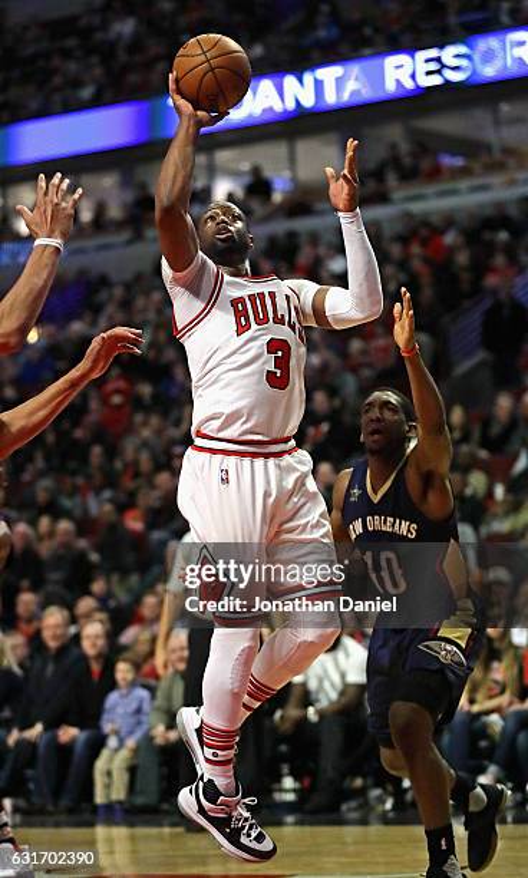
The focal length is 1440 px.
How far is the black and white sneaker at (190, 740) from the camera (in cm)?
610.5
